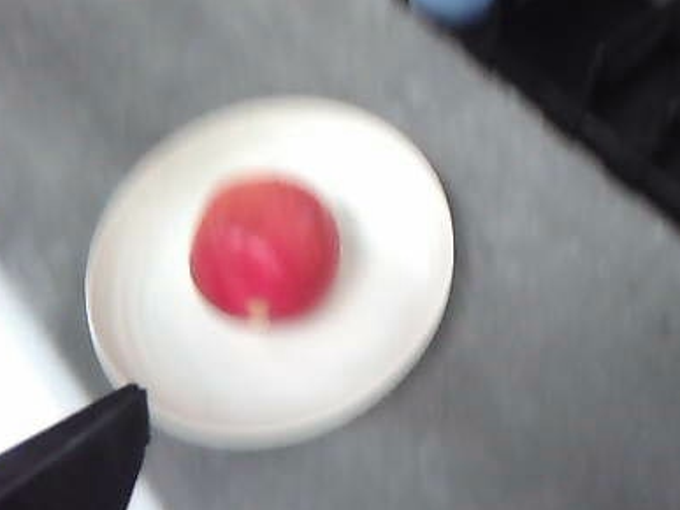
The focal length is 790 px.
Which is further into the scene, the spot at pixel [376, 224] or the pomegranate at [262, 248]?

The spot at pixel [376, 224]

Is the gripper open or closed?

It can't be told for sure, because only a dark part at the lower left edge is in view.

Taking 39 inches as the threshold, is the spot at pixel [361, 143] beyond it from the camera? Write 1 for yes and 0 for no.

0

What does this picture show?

A round red object, which looks like a fruit, sits on a pale round plate on a grey surface, with dark items at the edges.

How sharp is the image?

Blurry and low in detail

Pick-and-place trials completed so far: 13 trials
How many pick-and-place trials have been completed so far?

13 trials have been completed so far.

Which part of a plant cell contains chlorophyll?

The chloroplast

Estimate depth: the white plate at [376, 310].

Approximately 17.6 inches

